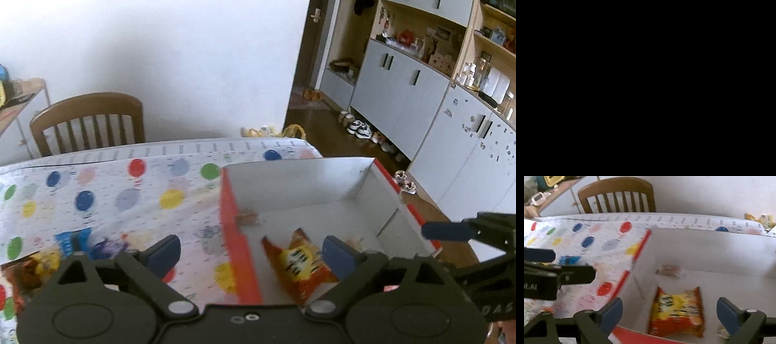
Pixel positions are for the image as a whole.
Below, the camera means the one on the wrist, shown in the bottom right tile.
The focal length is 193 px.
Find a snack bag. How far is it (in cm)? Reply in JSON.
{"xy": [677, 312], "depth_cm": 27.9}
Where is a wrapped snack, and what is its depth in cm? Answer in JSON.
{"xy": [669, 269], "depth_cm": 42.2}
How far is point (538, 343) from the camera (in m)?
0.05
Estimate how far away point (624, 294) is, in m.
0.29
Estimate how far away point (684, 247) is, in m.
0.38
